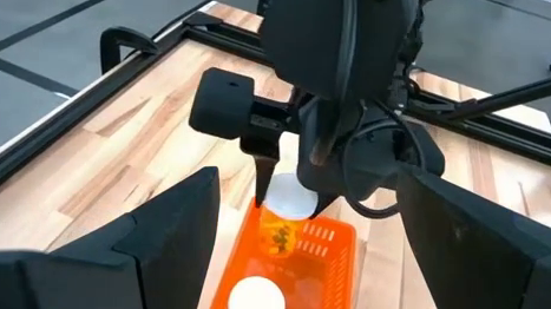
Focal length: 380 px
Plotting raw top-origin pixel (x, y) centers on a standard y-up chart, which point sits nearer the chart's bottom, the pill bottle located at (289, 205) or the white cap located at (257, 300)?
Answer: the pill bottle
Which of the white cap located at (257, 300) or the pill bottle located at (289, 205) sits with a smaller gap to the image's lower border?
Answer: the white cap
